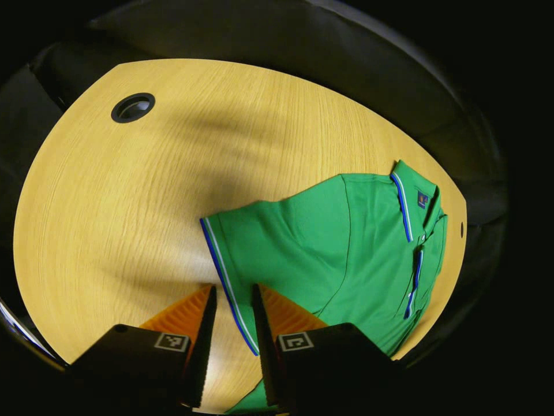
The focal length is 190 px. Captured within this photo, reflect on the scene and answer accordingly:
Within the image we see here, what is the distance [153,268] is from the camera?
0.114 m

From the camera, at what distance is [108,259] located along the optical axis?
10.0 cm

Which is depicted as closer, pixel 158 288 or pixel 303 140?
pixel 158 288

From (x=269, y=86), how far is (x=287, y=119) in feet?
0.209

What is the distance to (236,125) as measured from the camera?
158 mm

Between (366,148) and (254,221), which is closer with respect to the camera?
(254,221)

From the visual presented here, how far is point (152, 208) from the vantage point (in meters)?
0.121

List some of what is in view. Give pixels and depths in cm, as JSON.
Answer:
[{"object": "green polo shirt", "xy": [333, 248], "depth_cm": 16.2}, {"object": "bench", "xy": [113, 219], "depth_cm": 10.8}, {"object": "sleeve", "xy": [229, 289], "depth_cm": 12.4}]

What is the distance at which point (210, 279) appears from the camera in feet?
0.417

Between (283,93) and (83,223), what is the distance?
0.270 meters

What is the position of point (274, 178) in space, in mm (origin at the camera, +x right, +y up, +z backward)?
(-1, 29, -160)

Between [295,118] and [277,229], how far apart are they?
137mm

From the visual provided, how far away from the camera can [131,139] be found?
0.400ft

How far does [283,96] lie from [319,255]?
199 millimetres

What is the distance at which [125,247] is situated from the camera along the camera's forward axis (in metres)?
0.108

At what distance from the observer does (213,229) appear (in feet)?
0.432

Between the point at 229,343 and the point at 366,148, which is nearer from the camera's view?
the point at 229,343

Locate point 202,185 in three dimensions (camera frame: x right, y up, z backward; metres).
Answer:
(-0.059, 0.021, -0.139)
